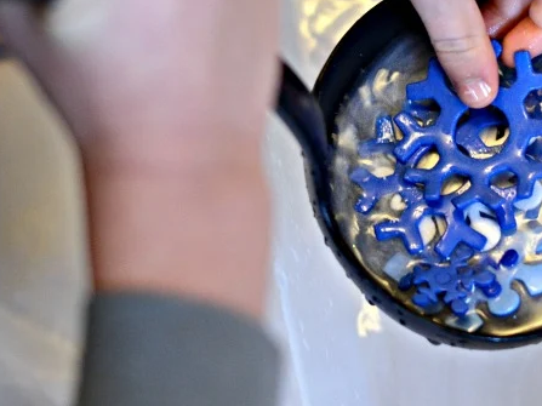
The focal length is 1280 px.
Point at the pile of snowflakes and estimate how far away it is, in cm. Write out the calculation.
Position in the image: (474, 188)
Edges: (416, 304), (532, 64)
Span in pixels = sqrt((532 - 416)^2 + (304 - 64)^2) = 267 px
True span ≈ 7.2 cm
Distance from the camera = focal length * true span / span in pixels = 1280 * 7.2 / 267 = 34.5 cm
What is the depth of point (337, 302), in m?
0.40
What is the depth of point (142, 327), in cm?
25.8
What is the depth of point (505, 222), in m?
0.34
